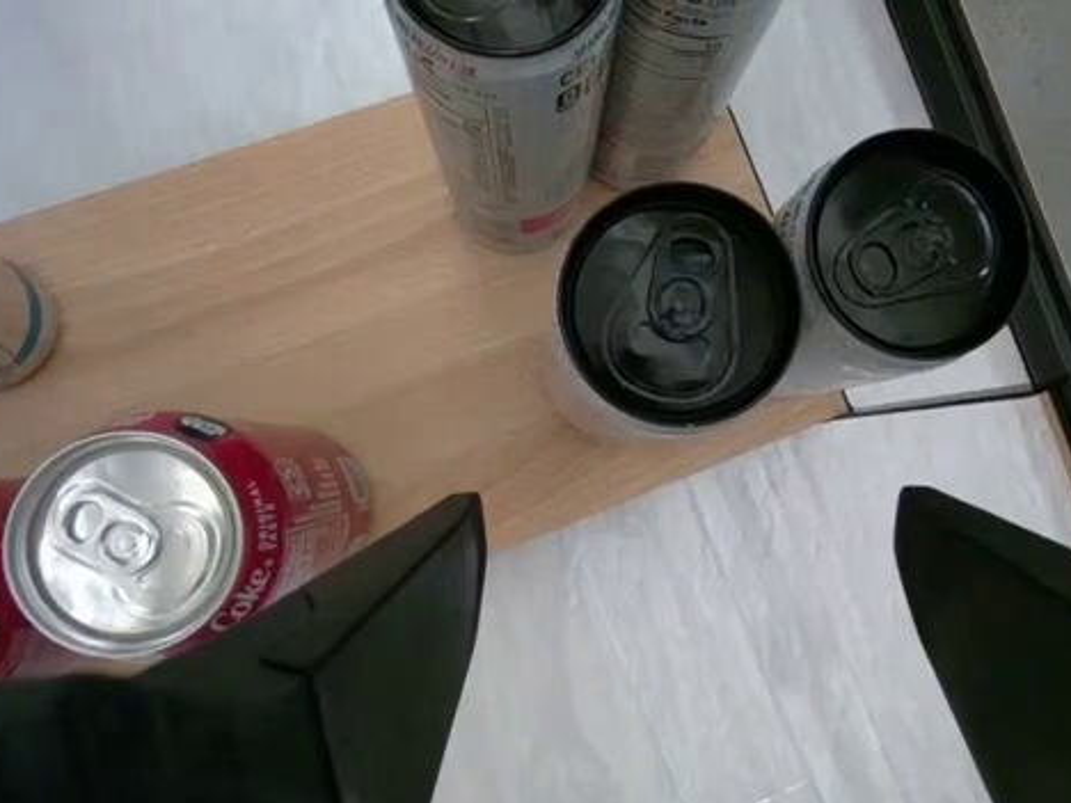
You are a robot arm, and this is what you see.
Query: What's the depth to the silver can seen at (504, 58)? In cm, please. Return JSON.
Result: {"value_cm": 16.8}
Query: What does the black-topped can seen at (678, 309) measure across? In cm, please. Return JSON.
Result: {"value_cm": 5.3}
